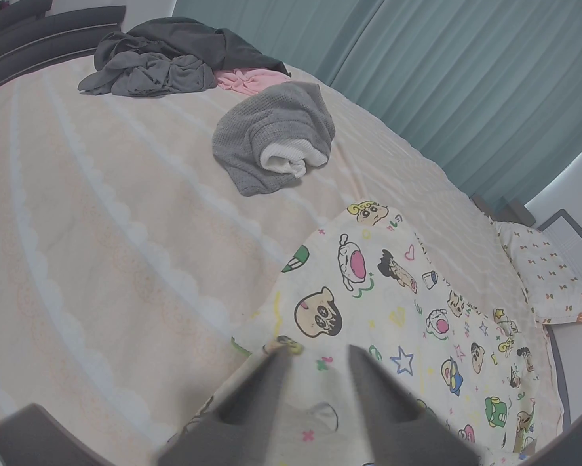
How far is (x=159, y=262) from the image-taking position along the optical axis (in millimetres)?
136

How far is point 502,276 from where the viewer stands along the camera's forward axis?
16.80 inches

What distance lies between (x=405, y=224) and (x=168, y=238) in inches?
10.24

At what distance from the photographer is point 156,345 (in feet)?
0.337

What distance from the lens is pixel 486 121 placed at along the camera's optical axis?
86.0cm

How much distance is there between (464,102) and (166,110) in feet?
5.022

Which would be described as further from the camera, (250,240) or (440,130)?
(440,130)

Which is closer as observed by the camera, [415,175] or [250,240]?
[250,240]

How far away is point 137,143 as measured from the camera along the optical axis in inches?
7.72

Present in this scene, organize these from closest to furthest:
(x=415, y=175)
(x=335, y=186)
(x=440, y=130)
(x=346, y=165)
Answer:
(x=335, y=186) → (x=346, y=165) → (x=415, y=175) → (x=440, y=130)

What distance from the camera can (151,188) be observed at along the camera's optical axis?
170 millimetres

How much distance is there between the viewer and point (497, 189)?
1057 mm

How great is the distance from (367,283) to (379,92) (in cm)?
139.6

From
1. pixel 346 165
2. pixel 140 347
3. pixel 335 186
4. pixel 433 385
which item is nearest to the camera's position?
pixel 140 347

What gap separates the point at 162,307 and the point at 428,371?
229mm

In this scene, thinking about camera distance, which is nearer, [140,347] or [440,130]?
[140,347]

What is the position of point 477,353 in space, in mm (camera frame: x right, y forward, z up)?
(261, 189, -171)

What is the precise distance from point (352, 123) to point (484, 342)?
682 mm

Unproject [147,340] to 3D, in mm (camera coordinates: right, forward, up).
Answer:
(-89, 102, -63)

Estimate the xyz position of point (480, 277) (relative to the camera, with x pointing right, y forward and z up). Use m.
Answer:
(0.416, 0.333, -0.097)

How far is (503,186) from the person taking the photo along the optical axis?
1021mm

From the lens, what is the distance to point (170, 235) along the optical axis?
0.152 meters

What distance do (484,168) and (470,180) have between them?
0.138 m
